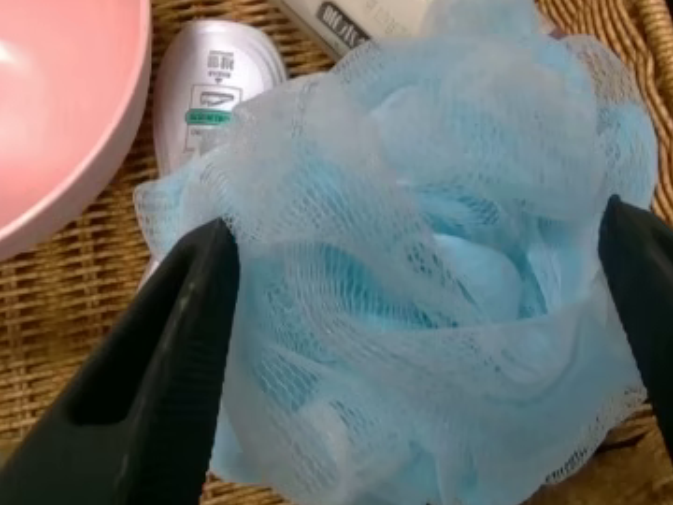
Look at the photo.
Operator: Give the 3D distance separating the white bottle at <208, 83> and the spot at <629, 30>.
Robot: Roughly 0.150 m
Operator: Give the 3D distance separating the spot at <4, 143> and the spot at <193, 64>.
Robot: Roughly 0.078 m
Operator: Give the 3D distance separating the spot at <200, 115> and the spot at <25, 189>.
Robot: Roughly 0.071 m
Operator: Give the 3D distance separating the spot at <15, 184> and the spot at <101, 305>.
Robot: Roughly 0.054 m
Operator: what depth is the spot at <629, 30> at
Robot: Roughly 0.208 m
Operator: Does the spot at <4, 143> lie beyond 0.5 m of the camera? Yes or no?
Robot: No
